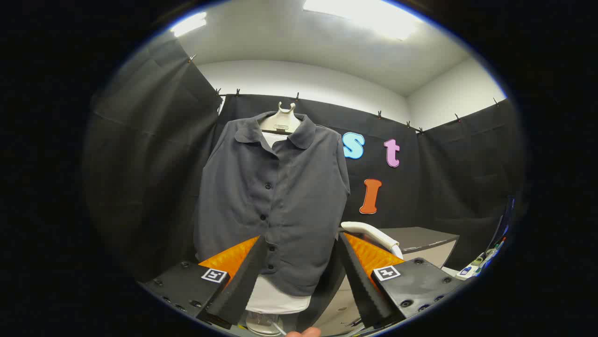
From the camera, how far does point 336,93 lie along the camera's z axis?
1.780 metres

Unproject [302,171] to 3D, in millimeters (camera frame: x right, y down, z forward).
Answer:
(-2, -10, 434)

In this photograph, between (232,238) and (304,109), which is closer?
(232,238)

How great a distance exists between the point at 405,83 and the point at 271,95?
2240 mm

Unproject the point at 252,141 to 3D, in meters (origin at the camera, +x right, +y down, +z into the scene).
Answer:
(-0.152, -0.112, 0.428)

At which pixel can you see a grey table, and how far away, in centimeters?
(423, 236), 43.8 centimeters

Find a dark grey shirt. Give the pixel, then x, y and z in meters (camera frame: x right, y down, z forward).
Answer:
[275,196], at (-0.073, 0.068, 0.403)

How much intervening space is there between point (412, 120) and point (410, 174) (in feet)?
4.822

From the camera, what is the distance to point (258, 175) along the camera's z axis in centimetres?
41.4

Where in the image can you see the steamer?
(371, 232)

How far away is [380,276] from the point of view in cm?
6.0

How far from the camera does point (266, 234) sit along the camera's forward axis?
1.230ft

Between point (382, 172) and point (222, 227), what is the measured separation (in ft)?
3.855

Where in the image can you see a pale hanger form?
[281,120]

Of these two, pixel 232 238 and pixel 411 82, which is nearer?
pixel 232 238

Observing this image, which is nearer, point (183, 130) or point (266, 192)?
point (266, 192)

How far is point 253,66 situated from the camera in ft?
5.563

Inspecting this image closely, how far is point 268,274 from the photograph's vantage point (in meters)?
0.359

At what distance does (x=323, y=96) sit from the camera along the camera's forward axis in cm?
174.4

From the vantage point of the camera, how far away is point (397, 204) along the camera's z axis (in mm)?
1094

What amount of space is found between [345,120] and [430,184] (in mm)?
1030
